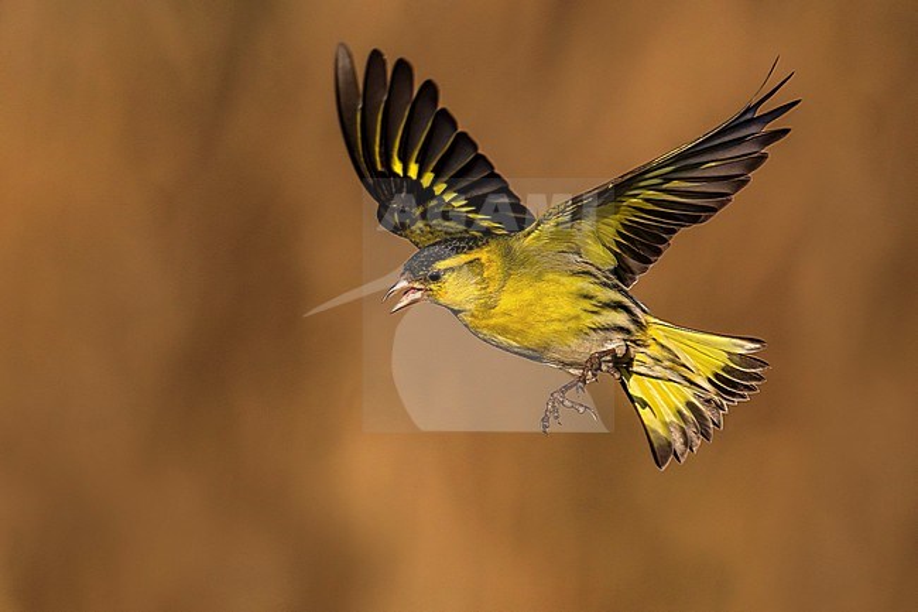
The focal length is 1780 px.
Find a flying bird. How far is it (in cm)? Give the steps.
Position in the image: (559, 252)
Edge pixels: (339, 116), (763, 375)
Size in pixels = √((763 - 339)² + (375 - 116)²) = 497 px
Physical size ≈ 14.7 cm
Distance = focal length · physical size / size in pixels = 1780 · 14.7 / 497 = 52.6 cm
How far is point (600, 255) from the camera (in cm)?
55.7
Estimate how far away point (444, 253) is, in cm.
51.5
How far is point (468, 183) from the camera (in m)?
0.584
